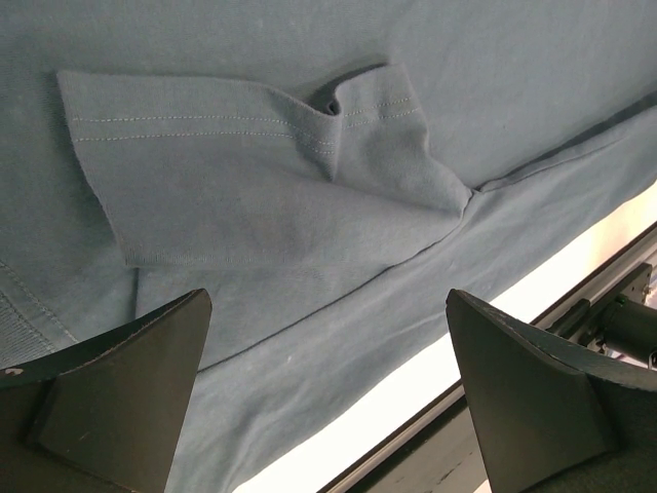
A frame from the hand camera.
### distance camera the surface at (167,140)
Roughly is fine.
Approx. 0.15 m.

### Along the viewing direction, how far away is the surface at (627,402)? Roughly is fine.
Approx. 0.06 m.

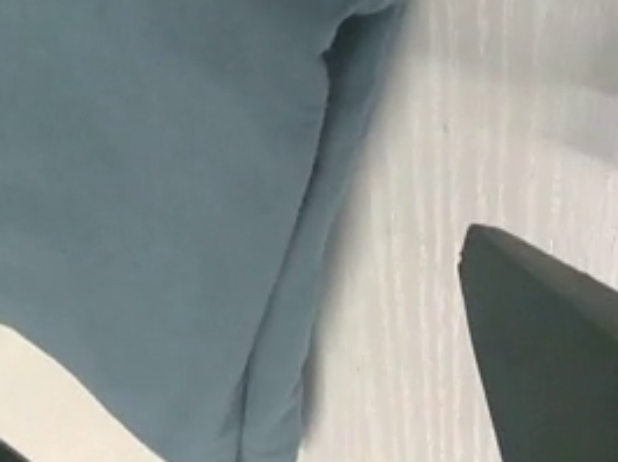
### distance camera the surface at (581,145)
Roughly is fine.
Approx. 0.18 m.

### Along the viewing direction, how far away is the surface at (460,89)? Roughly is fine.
Approx. 0.18 m.

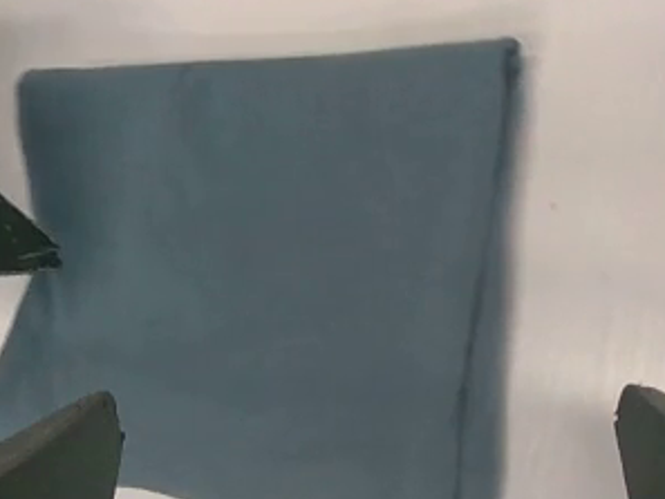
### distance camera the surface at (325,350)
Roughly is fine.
Approx. 0.40 m.

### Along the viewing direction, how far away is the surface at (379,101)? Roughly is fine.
Approx. 0.41 m.

